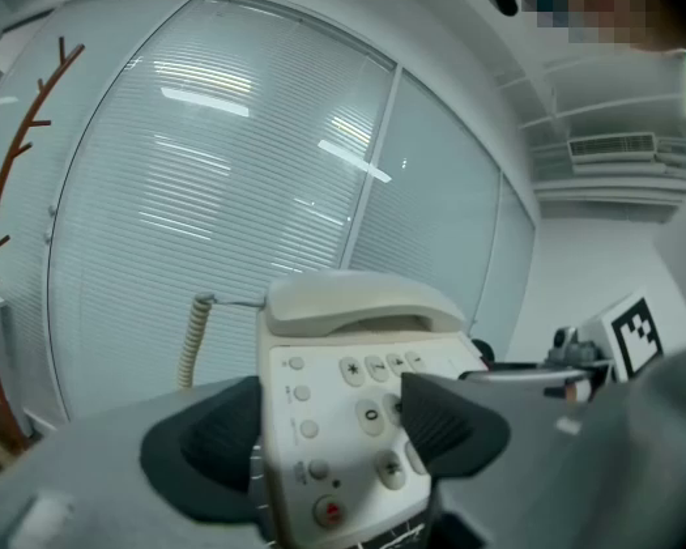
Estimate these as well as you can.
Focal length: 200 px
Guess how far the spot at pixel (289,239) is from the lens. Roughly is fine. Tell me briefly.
The spot at pixel (289,239) has a depth from the camera of 27 in.
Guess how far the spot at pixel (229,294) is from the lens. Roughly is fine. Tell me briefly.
The spot at pixel (229,294) has a depth from the camera of 24 in.
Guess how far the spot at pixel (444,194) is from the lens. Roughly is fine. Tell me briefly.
The spot at pixel (444,194) has a depth from the camera of 40 in.
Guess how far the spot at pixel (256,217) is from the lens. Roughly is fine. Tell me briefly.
The spot at pixel (256,217) has a depth from the camera of 24 in.
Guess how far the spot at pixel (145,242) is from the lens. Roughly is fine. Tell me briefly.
The spot at pixel (145,242) has a depth from the camera of 18 in.
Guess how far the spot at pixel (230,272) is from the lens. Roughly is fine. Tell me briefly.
The spot at pixel (230,272) has a depth from the camera of 24 in.
